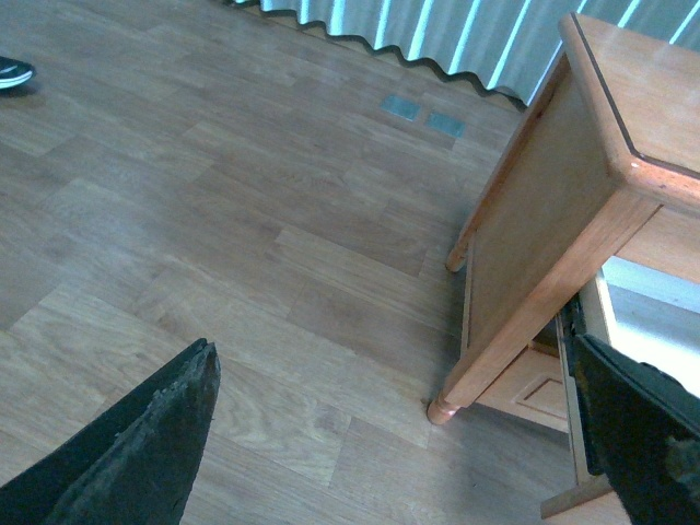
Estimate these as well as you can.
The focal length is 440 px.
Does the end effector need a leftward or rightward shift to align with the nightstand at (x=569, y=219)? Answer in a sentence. To bring the tool in line with the nightstand at (x=569, y=219), nudge it right.
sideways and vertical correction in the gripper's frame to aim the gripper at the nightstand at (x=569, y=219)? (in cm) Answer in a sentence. To center the nightstand at (x=569, y=219) on the tool axis, the gripper moves 19.7 cm right and 9.7 cm down.
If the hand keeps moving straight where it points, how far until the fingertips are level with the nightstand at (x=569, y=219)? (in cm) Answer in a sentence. The approach-axis offset between the TCP and the nightstand at (x=569, y=219) is 29.8 cm.
